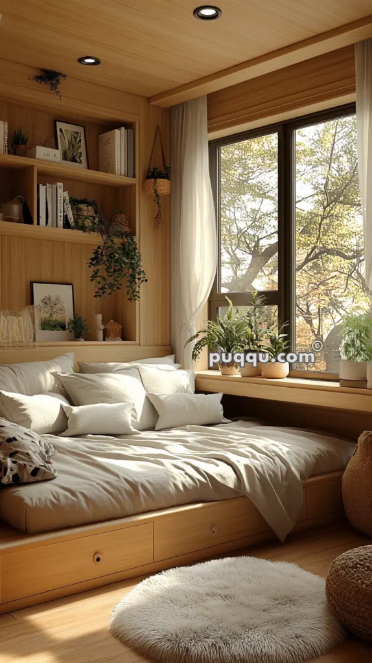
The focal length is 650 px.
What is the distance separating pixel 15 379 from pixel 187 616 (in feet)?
6.22

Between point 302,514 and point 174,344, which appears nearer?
point 302,514

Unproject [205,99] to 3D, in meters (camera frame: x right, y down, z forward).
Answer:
(0.14, -1.66, 4.61)

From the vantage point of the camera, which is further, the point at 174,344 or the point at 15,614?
the point at 174,344

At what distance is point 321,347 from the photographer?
13.8 feet

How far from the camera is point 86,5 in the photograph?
130 inches

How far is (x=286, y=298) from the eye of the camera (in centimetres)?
439

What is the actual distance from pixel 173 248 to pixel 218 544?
2477 millimetres

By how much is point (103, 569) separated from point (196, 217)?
274cm

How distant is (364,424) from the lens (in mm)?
3990

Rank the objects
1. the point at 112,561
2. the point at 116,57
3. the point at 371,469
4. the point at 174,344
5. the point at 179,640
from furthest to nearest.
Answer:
1. the point at 174,344
2. the point at 116,57
3. the point at 371,469
4. the point at 112,561
5. the point at 179,640

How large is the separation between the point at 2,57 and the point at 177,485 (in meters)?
2.83

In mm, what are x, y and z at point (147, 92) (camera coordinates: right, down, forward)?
(-277, -1720, 4641)

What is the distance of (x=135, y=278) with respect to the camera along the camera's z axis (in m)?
4.62

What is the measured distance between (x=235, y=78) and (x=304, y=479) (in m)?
2.59

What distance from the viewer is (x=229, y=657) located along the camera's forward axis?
6.89 feet

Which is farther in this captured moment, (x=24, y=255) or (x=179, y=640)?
(x=24, y=255)

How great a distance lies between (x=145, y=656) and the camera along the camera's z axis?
84.9 inches

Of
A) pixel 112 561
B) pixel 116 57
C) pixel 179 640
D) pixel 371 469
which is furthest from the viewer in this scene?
pixel 116 57

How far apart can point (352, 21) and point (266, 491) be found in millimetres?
2539

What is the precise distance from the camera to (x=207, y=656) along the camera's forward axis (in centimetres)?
210

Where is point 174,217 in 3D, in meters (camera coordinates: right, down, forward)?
(-0.09, -0.87, 4.91)

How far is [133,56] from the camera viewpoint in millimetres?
3984
